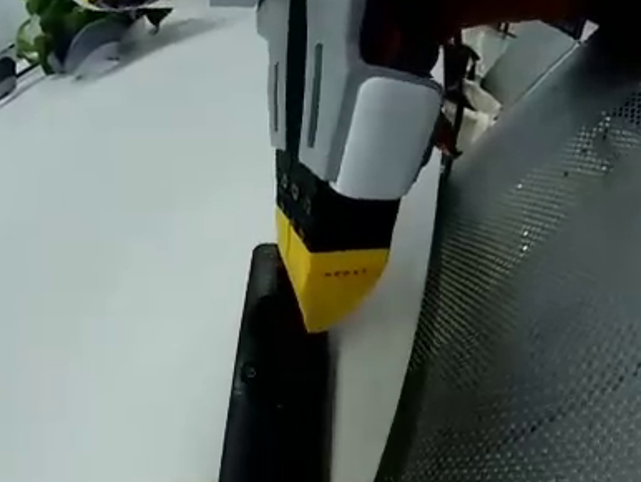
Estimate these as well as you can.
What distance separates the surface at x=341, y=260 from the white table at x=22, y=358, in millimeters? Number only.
167

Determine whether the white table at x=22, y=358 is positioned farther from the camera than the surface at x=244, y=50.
No.

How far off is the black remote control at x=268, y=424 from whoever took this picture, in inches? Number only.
4.4

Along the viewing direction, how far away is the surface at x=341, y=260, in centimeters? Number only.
10.2

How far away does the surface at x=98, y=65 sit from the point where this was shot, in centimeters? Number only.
40.8

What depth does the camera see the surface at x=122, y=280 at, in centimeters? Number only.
16.3

